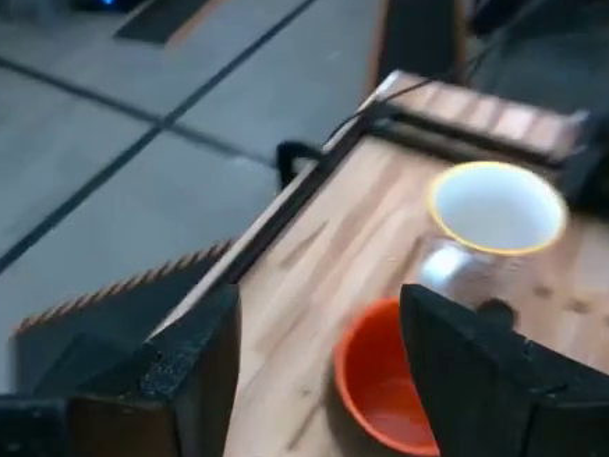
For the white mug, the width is 69 millimeters.
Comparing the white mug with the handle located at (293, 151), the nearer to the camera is the white mug.
